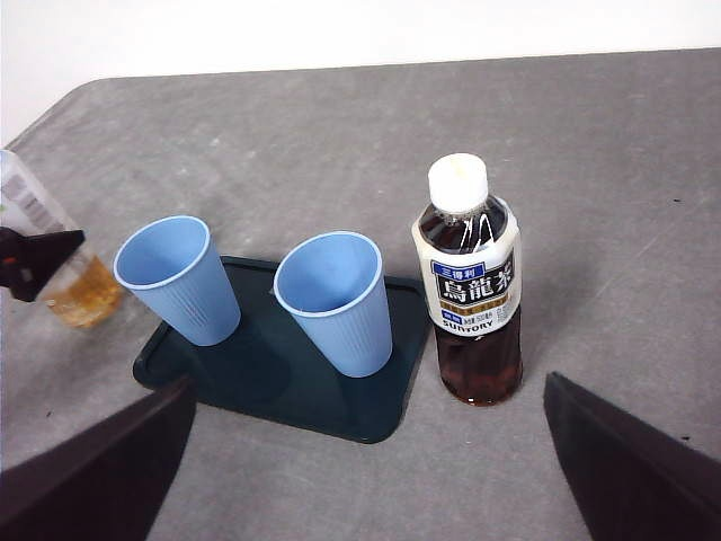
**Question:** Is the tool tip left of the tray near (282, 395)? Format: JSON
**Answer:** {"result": false}

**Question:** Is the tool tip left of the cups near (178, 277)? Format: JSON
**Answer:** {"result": false}

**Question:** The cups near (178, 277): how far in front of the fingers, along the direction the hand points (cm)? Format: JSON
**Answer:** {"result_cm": 27.2}

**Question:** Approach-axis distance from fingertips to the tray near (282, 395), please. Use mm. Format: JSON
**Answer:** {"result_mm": 261}

